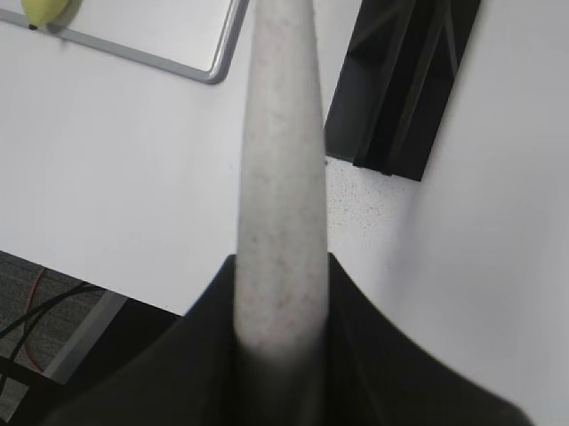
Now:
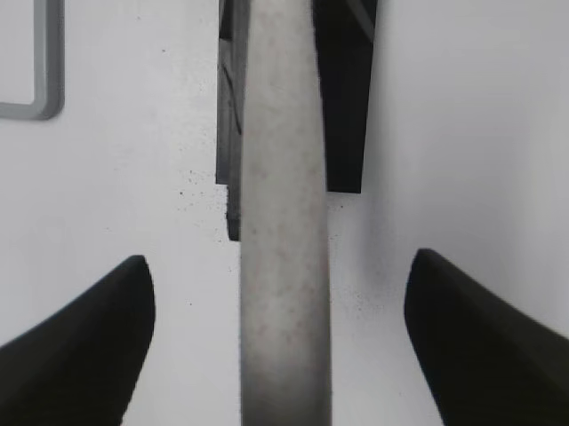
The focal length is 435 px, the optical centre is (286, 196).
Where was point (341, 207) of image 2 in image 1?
[404, 188]
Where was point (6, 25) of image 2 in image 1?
[201, 13]
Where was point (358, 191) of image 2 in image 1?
[419, 180]
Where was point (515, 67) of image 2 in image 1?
[556, 112]
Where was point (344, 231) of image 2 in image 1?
[402, 207]
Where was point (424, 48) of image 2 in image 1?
[491, 85]
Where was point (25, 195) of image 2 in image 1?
[180, 133]
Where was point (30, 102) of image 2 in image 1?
[203, 69]
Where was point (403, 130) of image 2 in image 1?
[463, 141]
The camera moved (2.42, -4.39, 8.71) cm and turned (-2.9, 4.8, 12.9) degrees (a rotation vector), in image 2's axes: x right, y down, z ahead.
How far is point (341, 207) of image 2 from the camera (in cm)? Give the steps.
Same point in image 1: (404, 188)
Lens distortion: small
Corrected for the turn = (404, 188) rotated by (2.9, -4.8, -12.9) degrees = (359, 145)
Shift in y = 145 - 207 = -62 px
Pixels from centre = 145 - 196 = -51 px
Depth = (focal length * move down - pixels from centre * move ahead) / shift = (435 * (-4.39) - (-51) * 8.71) / (-62) = (-1909.65 - (-444.21)) / (-62) = -1465.44 / (-62) = 23.6 cm
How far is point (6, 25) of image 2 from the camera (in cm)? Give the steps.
Same point in image 1: (201, 13)
Lens distortion: small
Corrected for the turn = (201, 13) rotated by (2.9, -4.8, -12.9) degrees = (117, 11)
Shift in x = 117 - 6 = 111 px
Pixels from centre = 117 - 286 = -169 px
Depth = (focal length * move right - pixels from centre * move ahead) / shift = (435 * 2.42 - (-169) * 8.71) / 111 = (1052.7 - (-1471.99)) / 111 = 2524.69 / 111 = 22.7 cm
